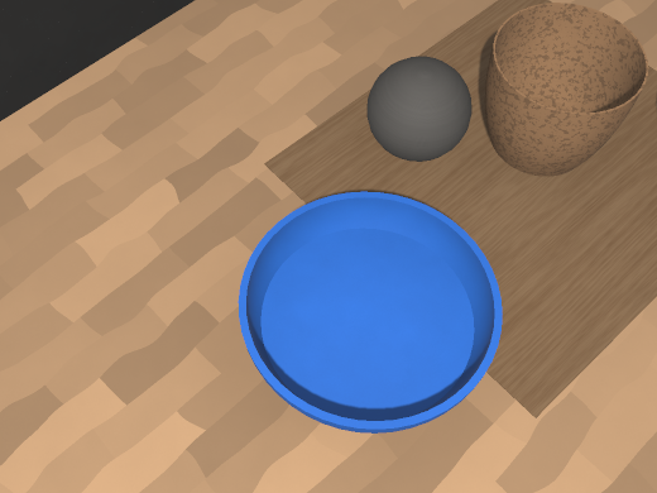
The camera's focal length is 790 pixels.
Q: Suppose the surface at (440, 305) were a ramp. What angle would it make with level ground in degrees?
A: 0
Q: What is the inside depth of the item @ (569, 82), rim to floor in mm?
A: 74
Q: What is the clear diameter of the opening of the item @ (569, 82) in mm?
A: 89
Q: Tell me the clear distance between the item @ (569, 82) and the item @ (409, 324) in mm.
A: 69
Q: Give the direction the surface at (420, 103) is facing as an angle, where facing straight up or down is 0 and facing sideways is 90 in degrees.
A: 35
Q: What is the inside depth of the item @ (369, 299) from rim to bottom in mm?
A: 24
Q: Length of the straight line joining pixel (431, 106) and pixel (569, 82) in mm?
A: 124
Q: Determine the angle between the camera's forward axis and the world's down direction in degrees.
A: 31
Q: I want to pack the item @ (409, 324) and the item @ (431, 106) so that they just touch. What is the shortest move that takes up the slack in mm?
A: 34
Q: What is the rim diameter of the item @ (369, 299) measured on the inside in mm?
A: 137
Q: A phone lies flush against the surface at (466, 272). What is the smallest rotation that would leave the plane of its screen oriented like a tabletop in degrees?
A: 68
